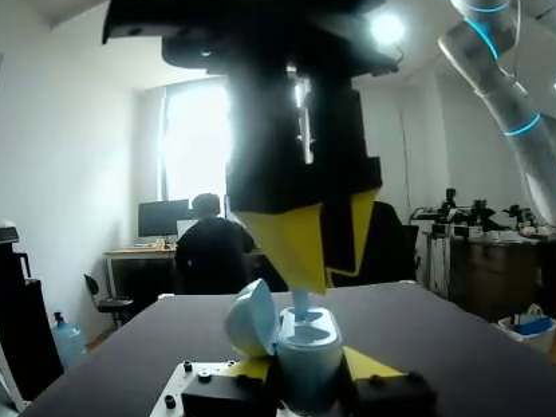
### checking depth order, the small pale earbud at [302, 305] or point [466, 232] nearer the camera?
the small pale earbud at [302, 305]

### The lid at [252, 319] or point [209, 161], farther from camera?
point [209, 161]

### How do point [257, 152] and point [441, 209] compare, which is closer to the camera?
point [257, 152]

### Check whether the distance from the camera to point [217, 347] exceeds 0.7m.
no

### Which is farther from the spot the photo was taken from, point [441, 24] or point [529, 323]?
point [441, 24]

### how far apart point [217, 347] and the lid at [252, 319]
[metres]
about 0.351m

### Roughly how far is the small pale earbud at [302, 305] from point [257, 152] in the actual scene in metres?
about 0.064m

### dist point [441, 209] to point [529, 323] in metres?
about 1.208m

